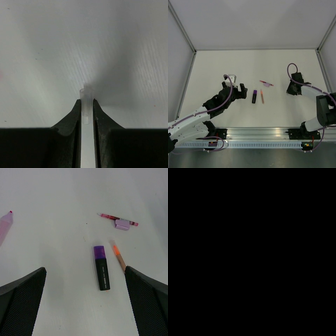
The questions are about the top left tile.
**Question:** The surface at (118, 103) vs the surface at (124, 14): is the first one nearer the camera?
**Answer:** No

**Question:** distance from camera to the surface at (3, 20) (mm)? Roughly is fine.
**Answer:** 143 millimeters

**Question:** Quick one: depth of the surface at (109, 28) (mm)? Roughly is fine.
**Answer:** 120 millimeters

**Question:** i need the depth for the surface at (98, 70)
In mm, please. Roughly is fine.
**Answer:** 136 millimeters

